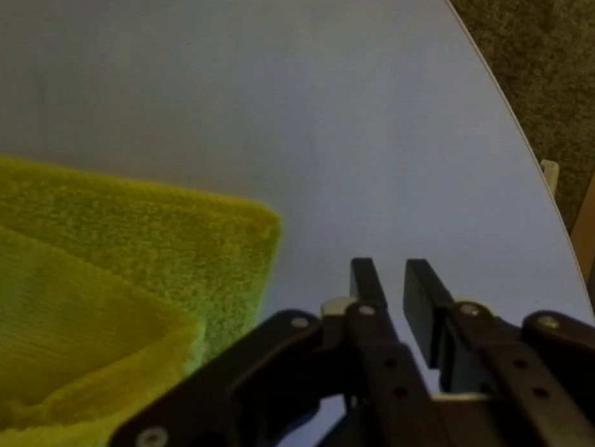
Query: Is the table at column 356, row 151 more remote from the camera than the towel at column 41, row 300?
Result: Yep
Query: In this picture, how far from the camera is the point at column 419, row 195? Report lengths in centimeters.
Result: About 20.3 centimeters
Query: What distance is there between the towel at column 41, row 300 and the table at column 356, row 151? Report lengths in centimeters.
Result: About 12.1 centimeters
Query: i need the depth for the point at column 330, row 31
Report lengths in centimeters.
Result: About 16.6 centimeters
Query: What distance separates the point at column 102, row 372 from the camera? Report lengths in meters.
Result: About 0.162 meters
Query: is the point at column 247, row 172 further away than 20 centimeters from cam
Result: Nope
